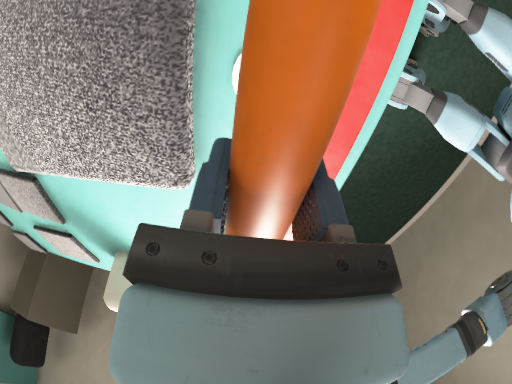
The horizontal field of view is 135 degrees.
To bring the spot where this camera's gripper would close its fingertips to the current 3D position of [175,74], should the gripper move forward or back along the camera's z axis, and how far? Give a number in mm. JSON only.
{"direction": "forward", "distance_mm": 56}

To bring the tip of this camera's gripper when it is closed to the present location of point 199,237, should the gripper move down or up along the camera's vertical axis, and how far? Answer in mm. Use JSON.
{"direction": "down", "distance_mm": 28}

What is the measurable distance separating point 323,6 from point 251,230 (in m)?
0.099

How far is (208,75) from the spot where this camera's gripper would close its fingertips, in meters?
0.180

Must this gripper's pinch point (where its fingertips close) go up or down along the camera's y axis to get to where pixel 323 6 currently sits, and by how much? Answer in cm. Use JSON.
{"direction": "up", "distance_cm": 3.0}

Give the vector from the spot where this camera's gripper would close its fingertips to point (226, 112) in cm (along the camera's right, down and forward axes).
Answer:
(-4.5, -9.3, 14.9)

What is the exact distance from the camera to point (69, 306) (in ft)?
4.467

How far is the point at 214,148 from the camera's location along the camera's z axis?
106mm

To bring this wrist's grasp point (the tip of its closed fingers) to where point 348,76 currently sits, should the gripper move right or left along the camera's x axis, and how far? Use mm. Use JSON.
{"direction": "right", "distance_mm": 22}

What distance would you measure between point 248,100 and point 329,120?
27 mm

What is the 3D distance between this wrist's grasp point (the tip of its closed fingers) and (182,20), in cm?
16.2

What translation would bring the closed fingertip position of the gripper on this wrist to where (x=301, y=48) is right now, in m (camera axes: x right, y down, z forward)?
(0.007, -0.022, -0.084)

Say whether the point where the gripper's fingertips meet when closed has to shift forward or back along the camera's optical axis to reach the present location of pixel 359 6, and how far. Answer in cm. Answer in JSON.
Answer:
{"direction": "back", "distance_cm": 9.4}

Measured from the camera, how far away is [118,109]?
20.5cm

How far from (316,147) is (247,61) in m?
0.037

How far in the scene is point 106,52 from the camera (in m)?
0.152

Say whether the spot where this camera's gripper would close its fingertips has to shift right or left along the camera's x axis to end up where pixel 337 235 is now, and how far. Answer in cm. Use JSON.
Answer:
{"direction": "right", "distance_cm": 2.7}

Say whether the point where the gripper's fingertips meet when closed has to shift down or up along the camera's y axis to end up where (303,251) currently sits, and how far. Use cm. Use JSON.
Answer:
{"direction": "down", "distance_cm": 3.4}

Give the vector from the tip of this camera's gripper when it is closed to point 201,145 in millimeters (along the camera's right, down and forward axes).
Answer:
(-89, -57, 192)

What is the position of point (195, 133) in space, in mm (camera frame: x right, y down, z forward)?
(-89, -86, 305)
